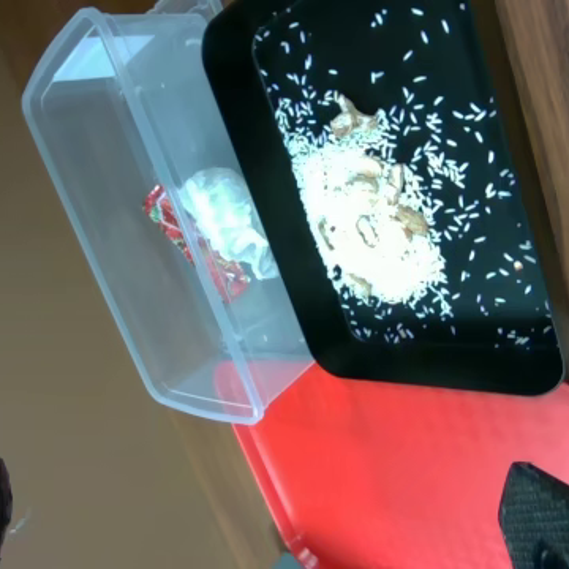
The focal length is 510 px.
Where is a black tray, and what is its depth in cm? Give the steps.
Position in the image: (468, 353)
Edges: (265, 231), (512, 163)
Size in pixels = sqrt((512 - 265)^2 + (231 - 163)^2) = 256 px
True size ≈ 17.4 cm
Distance = focal length * true size / size in pixels = 510 * 17.4 / 256 = 34.7 cm
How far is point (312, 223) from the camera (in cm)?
39.5
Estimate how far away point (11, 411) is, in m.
0.658
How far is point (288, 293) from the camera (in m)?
0.397
